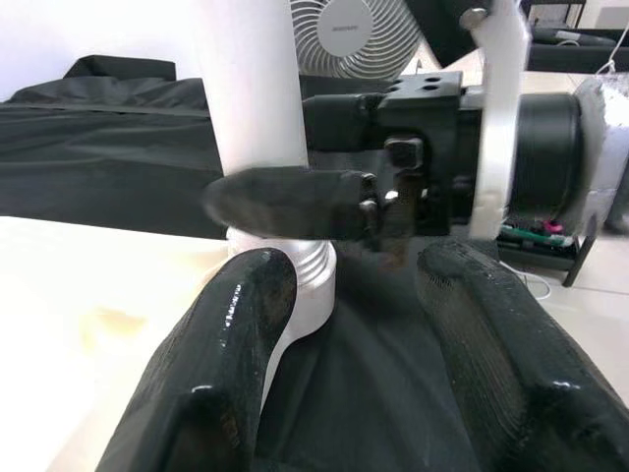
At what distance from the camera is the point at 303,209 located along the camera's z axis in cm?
13.5

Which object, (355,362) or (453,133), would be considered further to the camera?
(355,362)

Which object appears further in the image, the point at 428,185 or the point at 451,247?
the point at 428,185

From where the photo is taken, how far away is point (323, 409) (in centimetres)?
18.0

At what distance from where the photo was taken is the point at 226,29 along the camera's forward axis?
0.440ft

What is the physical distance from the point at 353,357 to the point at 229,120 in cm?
12.7

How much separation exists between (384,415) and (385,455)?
17 mm

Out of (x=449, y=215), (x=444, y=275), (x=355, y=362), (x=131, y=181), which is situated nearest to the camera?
(x=444, y=275)

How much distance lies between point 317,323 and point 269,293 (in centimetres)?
12.1

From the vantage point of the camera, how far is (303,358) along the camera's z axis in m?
0.202

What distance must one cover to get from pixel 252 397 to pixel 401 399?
13.4cm

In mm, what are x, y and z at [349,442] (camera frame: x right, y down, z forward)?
(14, 89, 168)

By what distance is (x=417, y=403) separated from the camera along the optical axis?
179mm

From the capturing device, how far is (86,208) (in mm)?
298

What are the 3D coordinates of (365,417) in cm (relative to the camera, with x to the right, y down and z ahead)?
(2.2, 8.2, 17.6)

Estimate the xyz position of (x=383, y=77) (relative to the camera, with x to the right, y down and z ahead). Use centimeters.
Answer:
(9.5, -21.5, 55.5)

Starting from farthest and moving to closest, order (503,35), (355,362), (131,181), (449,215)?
(131,181)
(355,362)
(449,215)
(503,35)

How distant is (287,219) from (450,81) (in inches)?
3.00

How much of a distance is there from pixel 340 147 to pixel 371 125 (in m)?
0.019

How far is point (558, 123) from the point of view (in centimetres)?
12.8

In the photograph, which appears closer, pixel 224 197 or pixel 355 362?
pixel 224 197

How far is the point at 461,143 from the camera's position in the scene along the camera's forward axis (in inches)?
5.16

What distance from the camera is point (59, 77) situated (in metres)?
0.579
